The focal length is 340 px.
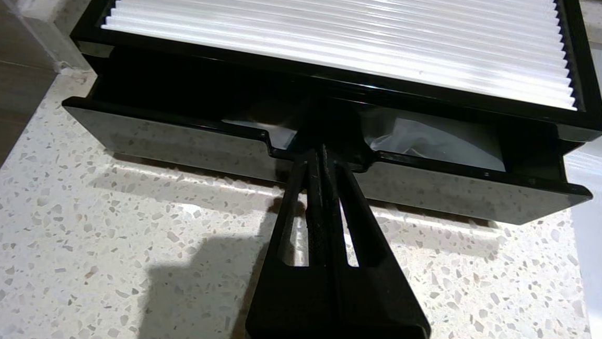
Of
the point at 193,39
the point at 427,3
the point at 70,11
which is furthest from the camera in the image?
the point at 70,11

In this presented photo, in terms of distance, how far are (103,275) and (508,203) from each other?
19.2 centimetres

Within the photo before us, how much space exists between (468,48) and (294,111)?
7.9 cm

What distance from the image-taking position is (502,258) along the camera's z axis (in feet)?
0.593

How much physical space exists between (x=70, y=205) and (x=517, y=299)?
0.234 meters

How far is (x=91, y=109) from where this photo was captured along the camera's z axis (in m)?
0.136

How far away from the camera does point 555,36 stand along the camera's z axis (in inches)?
6.13

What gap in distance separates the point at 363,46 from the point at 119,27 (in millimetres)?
101

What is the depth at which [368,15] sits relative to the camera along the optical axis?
152mm

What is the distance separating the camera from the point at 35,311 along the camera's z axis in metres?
0.150

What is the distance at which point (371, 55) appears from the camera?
0.459 ft

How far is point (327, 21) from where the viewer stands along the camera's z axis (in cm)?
14.8

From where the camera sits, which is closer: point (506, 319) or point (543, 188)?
point (543, 188)

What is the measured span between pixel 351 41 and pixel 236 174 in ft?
0.273

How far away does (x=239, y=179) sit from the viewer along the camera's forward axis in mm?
185

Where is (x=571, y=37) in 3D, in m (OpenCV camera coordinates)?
(0.119, -0.058, 0.154)

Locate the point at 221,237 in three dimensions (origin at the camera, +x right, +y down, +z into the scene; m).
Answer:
(-0.040, 0.034, 0.171)

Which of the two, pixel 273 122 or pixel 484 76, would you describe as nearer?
pixel 484 76

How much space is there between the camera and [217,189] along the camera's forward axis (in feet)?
0.596

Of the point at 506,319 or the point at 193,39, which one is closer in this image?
the point at 193,39

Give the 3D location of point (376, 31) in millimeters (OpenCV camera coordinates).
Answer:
(32, -59, 148)

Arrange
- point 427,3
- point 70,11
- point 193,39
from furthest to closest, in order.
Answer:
point 70,11
point 427,3
point 193,39

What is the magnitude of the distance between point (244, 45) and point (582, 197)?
14.8cm
